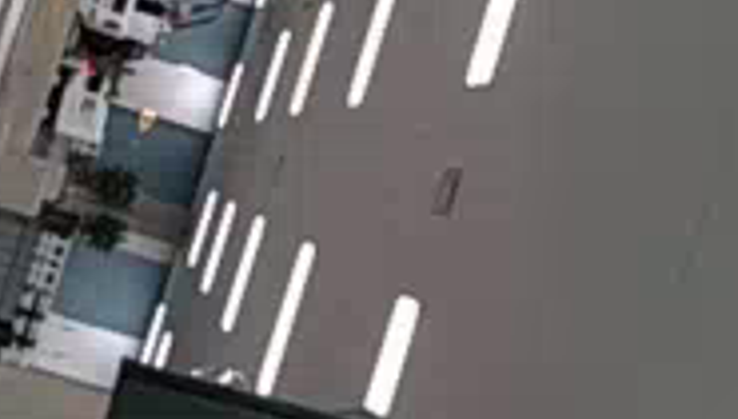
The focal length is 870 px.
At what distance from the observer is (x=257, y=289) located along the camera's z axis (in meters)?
7.696

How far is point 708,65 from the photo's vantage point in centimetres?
288.7

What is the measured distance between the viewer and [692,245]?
2.722 metres

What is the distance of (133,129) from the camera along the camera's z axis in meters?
11.053

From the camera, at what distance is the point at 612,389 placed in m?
2.868

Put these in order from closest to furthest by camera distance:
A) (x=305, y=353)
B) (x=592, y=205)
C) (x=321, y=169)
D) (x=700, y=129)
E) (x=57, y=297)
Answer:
1. (x=700, y=129)
2. (x=592, y=205)
3. (x=305, y=353)
4. (x=321, y=169)
5. (x=57, y=297)

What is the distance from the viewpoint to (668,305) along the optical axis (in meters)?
2.744

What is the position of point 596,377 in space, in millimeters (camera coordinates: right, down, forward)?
(697, 523, 2956)

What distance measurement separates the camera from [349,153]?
6455 millimetres

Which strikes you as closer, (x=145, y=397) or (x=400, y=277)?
(x=145, y=397)

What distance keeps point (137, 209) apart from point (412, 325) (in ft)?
24.279

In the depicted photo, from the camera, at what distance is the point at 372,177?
580.1 centimetres

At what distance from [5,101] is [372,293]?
320.6cm

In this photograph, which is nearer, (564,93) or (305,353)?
(564,93)

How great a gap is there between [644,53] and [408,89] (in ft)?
8.215

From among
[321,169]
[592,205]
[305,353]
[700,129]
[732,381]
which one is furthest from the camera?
[321,169]

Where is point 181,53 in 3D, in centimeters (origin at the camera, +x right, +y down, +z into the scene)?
(-248.7, -206.6, 1116.4)

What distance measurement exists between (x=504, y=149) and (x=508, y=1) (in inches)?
35.41

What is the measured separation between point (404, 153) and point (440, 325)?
146.5 centimetres

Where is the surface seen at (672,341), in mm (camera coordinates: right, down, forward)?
(838, 366, 2678)

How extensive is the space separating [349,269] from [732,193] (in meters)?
3.245

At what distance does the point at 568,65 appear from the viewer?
3762mm

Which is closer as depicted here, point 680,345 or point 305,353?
point 680,345
